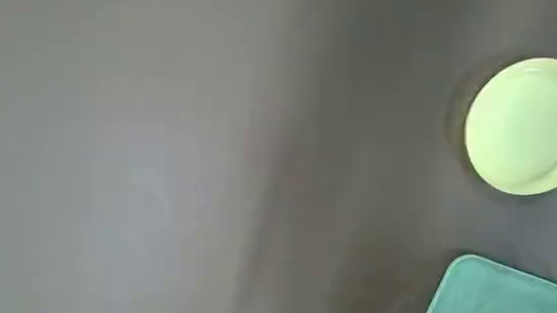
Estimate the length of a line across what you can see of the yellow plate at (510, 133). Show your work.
Actual size ≈ 17.5 cm
Edges: (510, 66), (510, 192)
Apparent size = 192 − 66 = 126 px
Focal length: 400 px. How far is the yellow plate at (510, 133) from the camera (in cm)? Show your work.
Distance = focal length × actual size ÷ apparent size = 400 × 17.5 ÷ 126 = 55.6 cm
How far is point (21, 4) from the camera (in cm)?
53.0
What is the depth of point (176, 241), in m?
0.589
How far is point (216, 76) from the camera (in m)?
0.548
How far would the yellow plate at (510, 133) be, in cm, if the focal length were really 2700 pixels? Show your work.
Distance = focal length × actual size ÷ apparent size = 2700 × 17.5 ÷ 126 = 375.0 cm
